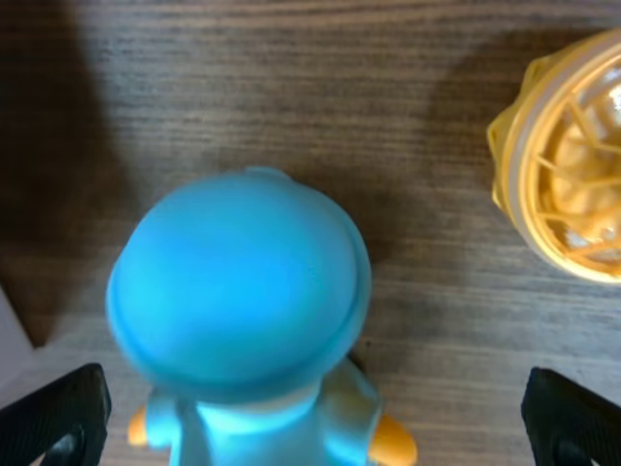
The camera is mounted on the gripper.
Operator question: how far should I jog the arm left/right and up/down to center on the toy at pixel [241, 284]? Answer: left: 1 centimeter, then up: 3 centimeters
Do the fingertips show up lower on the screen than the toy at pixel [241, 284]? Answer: yes
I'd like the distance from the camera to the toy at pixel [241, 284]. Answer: 7 centimeters
